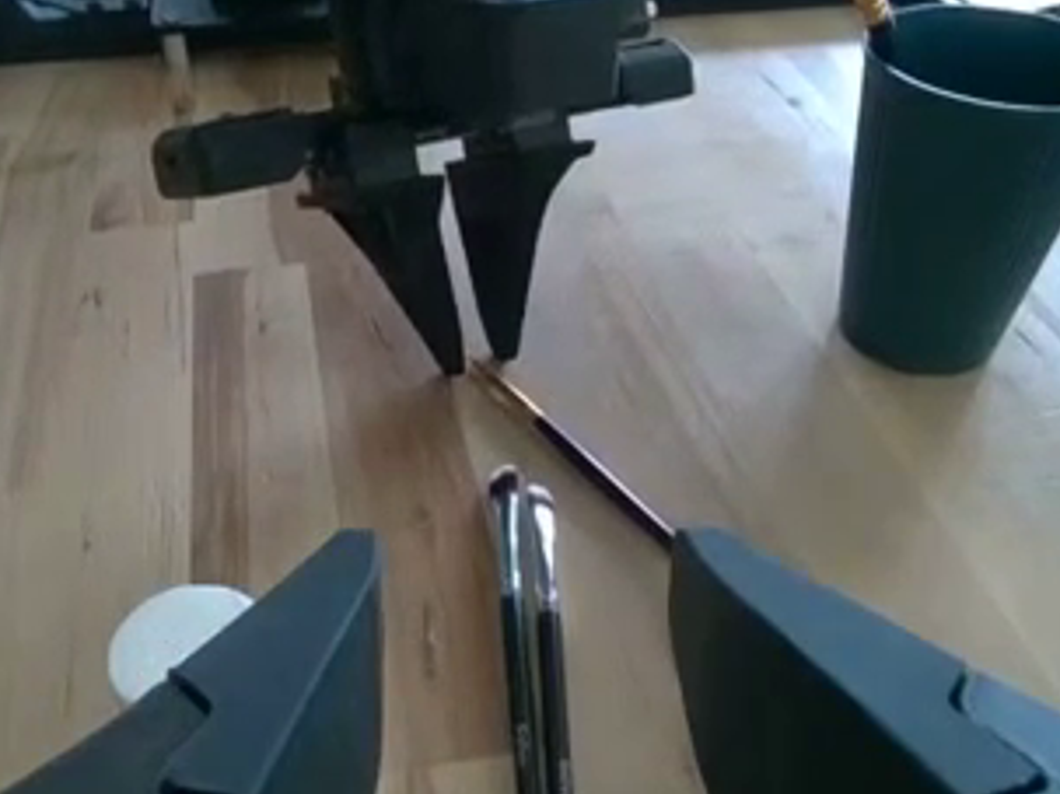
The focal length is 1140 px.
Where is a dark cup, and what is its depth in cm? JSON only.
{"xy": [981, 148], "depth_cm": 33.1}
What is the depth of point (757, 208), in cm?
48.7
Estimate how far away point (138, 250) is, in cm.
46.1
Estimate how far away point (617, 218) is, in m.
0.480
